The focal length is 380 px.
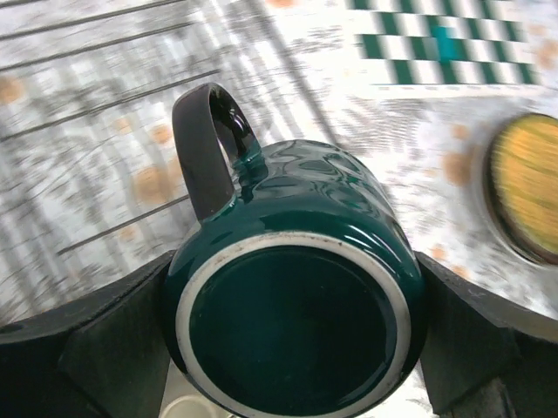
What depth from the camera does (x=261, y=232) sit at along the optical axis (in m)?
0.097

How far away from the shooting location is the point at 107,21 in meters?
0.403

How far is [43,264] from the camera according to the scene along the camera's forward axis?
333 mm

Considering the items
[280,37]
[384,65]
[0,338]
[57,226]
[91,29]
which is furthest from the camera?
[384,65]

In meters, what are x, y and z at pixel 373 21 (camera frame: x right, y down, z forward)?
(0.127, -0.252, 0.496)

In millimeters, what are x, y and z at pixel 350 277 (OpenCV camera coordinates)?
(19, 18, 98)

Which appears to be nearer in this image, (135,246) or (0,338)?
(0,338)

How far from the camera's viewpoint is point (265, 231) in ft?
0.319

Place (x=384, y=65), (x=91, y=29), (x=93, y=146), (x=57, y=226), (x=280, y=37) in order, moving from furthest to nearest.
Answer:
(x=384, y=65) > (x=280, y=37) > (x=91, y=29) > (x=93, y=146) > (x=57, y=226)

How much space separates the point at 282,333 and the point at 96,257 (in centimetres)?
29.2

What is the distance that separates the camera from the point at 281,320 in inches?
4.05

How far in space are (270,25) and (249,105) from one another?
0.372ft

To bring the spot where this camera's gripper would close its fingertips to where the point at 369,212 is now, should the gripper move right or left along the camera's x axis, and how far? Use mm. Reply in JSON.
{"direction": "right", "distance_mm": 19}

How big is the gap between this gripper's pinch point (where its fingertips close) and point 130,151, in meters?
0.283

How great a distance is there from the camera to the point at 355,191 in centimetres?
12.0

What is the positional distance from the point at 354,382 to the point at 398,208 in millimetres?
355

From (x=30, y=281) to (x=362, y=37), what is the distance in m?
0.456

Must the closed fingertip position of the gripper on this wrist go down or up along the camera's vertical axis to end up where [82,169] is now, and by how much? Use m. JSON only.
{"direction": "up", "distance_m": 0.057}

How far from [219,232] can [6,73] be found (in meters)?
0.380

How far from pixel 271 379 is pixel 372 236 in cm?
5.1

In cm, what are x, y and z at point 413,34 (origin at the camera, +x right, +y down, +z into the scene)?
(18.7, -24.2, 50.8)

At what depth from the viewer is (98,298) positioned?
9.6 centimetres

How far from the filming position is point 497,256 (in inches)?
17.91

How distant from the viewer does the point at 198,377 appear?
0.360 feet

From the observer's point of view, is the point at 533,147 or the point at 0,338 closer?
the point at 0,338

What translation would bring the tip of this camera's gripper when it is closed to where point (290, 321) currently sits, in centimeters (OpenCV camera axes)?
(-0.4, 1.1, -4.6)

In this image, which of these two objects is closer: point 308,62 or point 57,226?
point 57,226
